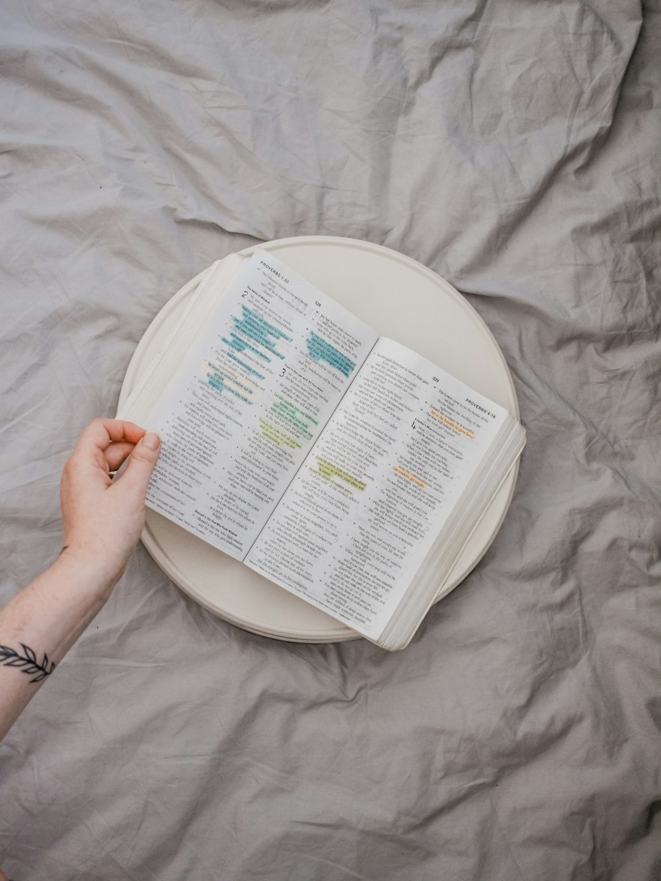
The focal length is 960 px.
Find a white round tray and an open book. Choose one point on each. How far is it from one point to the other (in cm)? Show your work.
White round tray: pixel (394, 317), depth ≈ 78.3 cm
Open book: pixel (319, 447), depth ≈ 76.2 cm
Difference in the image plane ≈ 12.2 cm
Depth difference = 78.3 − 76.2 = 2.1 cm
Straight-line distance = √(difference in the image plane² + depth difference²) = √(12.2² + 2.1²) = 12.4 cm
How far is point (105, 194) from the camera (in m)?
0.852
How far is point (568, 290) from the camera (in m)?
0.883
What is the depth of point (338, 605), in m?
0.755
